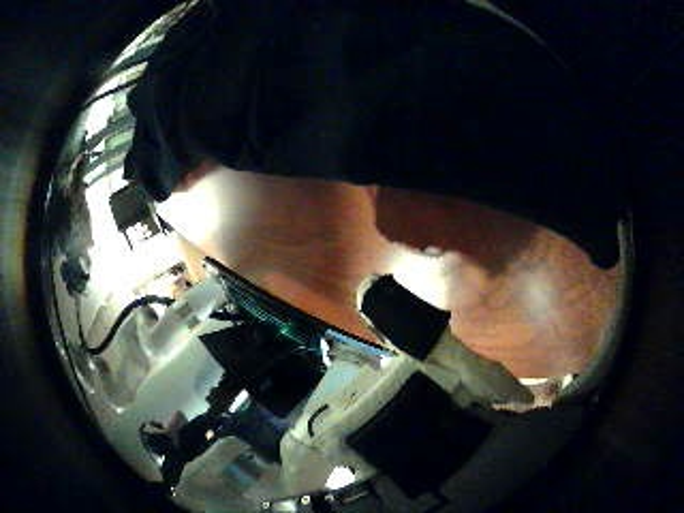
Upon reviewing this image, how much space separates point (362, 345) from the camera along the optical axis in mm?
219

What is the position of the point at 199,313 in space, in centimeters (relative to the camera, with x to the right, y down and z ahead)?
(-38.3, 17.0, 34.7)

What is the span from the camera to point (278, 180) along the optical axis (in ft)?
0.271

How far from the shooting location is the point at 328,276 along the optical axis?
0.334 feet

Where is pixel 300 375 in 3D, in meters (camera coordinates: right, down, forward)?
(-0.096, 0.327, 0.359)

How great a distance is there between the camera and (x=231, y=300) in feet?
1.436

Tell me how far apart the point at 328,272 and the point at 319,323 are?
0.190m

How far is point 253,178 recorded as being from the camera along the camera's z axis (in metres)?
0.091

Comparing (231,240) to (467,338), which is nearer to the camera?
(467,338)

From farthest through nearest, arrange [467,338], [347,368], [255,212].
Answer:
[347,368], [255,212], [467,338]

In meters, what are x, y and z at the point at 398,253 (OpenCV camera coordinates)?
(0.028, 0.000, 0.071)

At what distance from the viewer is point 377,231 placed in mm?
72

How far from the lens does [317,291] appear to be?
0.116 metres

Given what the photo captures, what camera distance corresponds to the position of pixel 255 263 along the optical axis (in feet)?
0.467

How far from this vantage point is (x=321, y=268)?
101 millimetres

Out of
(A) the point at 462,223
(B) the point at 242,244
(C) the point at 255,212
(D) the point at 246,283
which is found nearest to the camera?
(A) the point at 462,223

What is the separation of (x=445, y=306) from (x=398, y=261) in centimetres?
3.6

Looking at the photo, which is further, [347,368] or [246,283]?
[246,283]

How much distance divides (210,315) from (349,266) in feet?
1.817

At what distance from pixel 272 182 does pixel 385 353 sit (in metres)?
0.245

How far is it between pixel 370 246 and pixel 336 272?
0.096 ft

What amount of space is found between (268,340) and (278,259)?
0.394 meters

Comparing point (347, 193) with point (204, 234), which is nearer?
point (347, 193)
